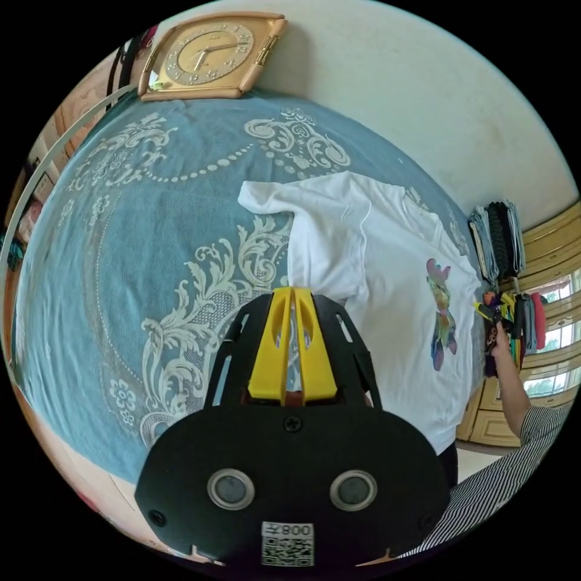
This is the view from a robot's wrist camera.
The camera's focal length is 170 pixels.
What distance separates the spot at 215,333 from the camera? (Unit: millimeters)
160mm
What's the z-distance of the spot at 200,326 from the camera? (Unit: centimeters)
15.6cm
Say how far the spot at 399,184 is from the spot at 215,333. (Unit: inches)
21.0in
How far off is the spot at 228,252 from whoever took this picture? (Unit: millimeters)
180mm
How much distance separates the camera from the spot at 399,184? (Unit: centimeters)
34.8cm
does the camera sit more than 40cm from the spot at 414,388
No
